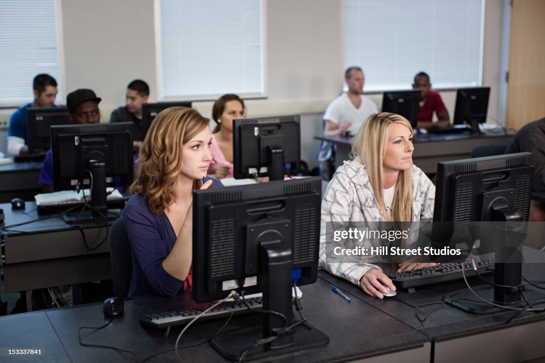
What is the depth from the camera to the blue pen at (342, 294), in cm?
194.7
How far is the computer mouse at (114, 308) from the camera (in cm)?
177.0
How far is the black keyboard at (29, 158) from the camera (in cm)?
462.9
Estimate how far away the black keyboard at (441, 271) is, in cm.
202.5
